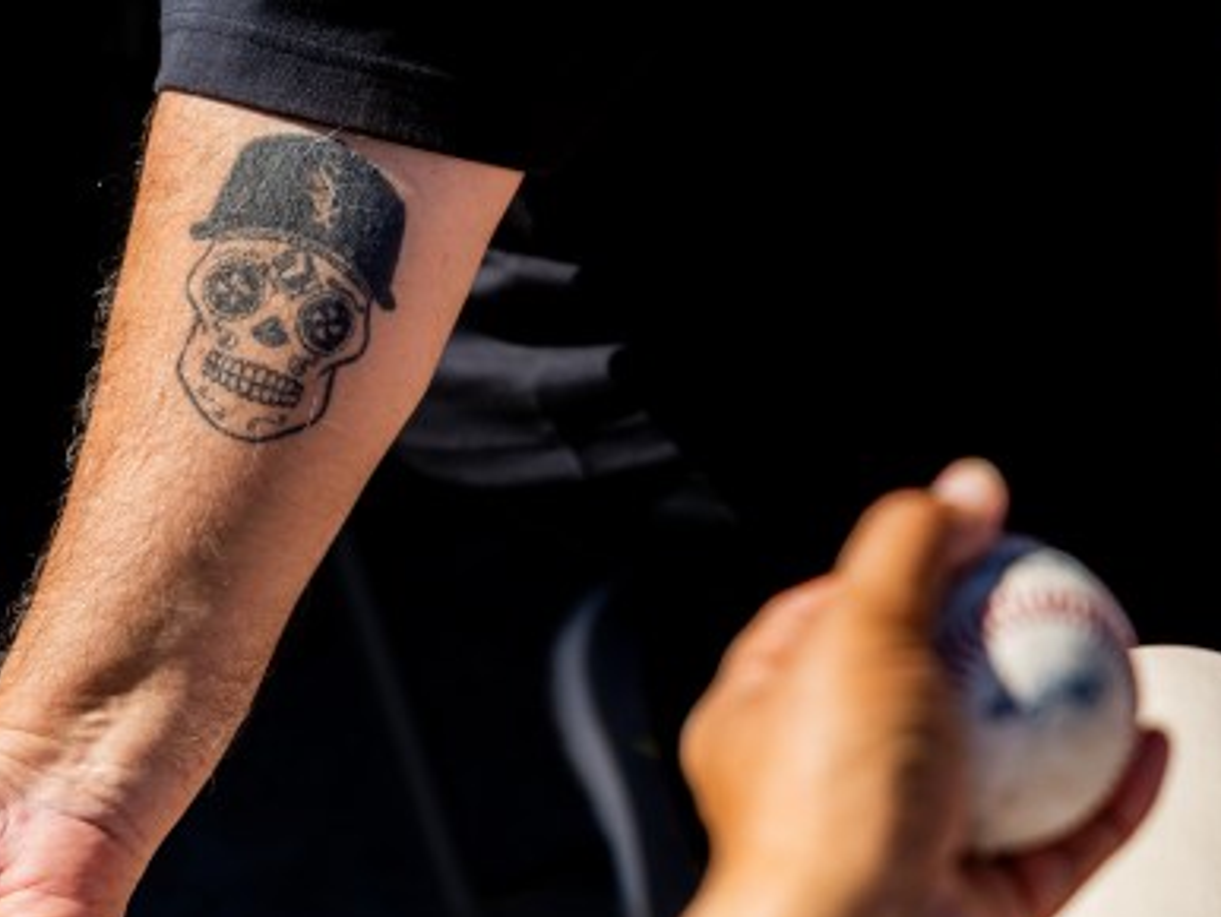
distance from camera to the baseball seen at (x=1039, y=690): 744 millimetres.
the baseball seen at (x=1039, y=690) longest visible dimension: 72 millimetres.
